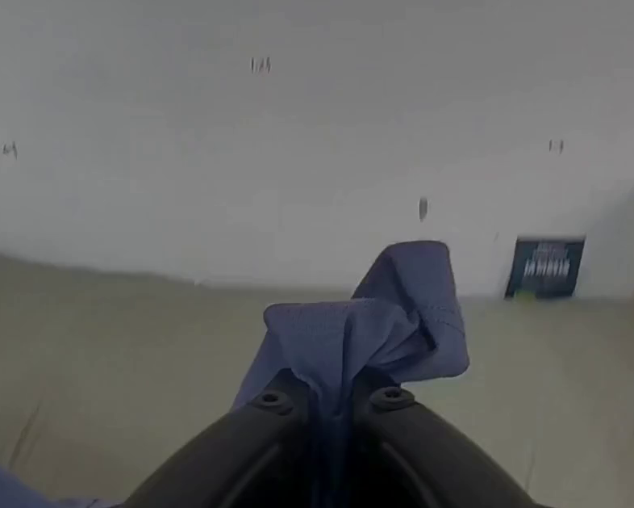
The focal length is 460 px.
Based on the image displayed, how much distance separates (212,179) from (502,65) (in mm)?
623

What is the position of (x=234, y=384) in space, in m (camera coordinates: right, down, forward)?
(-0.133, 0.213, 0.722)

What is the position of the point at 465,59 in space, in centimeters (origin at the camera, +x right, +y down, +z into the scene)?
(27.7, -35.5, 76.6)

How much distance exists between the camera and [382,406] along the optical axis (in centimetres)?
9.4

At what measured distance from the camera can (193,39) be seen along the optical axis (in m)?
0.798

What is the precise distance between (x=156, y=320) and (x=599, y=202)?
948 millimetres

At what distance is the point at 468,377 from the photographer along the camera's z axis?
2.417ft

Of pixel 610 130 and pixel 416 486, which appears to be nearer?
pixel 416 486

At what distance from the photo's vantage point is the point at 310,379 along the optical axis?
0.371ft

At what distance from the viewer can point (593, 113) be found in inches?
30.73

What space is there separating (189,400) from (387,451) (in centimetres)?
66.8

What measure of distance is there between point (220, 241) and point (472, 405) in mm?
610

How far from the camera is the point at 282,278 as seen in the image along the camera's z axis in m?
1.014

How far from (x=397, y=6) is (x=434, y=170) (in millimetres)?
325

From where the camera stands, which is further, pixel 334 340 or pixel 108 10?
pixel 108 10

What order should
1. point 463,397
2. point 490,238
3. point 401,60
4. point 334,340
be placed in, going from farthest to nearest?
point 490,238 → point 401,60 → point 463,397 → point 334,340

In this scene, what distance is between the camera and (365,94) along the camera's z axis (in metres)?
0.818

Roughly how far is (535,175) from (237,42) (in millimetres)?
653

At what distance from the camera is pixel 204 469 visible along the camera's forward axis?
0.075 m

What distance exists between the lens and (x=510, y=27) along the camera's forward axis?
726 millimetres

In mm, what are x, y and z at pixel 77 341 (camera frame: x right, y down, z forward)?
(-443, 174, 777)

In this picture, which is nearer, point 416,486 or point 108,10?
point 416,486

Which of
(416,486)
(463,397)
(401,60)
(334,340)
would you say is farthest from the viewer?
(401,60)
